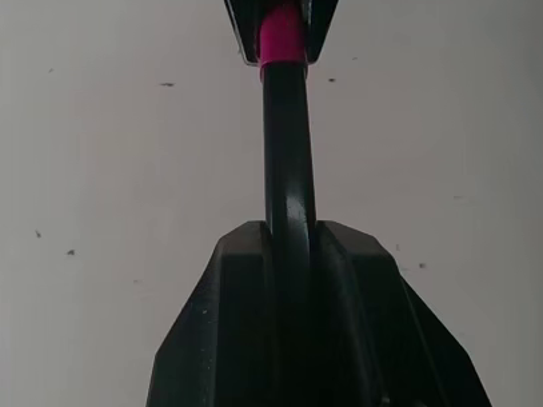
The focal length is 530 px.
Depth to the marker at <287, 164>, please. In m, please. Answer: 0.095
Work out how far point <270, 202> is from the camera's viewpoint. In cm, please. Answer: 9.3
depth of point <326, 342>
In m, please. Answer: 0.080
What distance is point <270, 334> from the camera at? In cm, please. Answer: 6.4
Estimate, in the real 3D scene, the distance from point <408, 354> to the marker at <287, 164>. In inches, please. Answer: 1.7
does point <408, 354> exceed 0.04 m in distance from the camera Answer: yep
